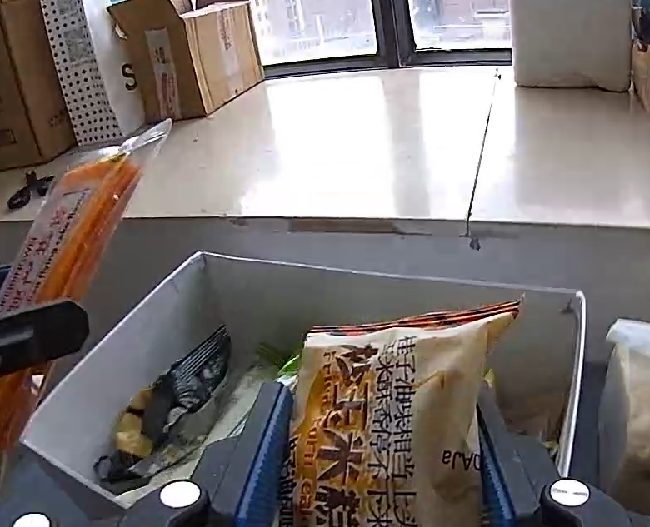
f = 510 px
The spot at (x=348, y=80) vs the spot at (x=449, y=86), which is nearer the lens?

The spot at (x=449, y=86)

The spot at (x=447, y=178) is it farther from camera than the spot at (x=63, y=212)?

Yes

Find the distance between the spot at (x=200, y=376) and the camera. In mm, please. Roughly is fine.

325 mm

The spot at (x=403, y=303) is how far from the camera? In mm, please. Roughly is fine.

334 mm

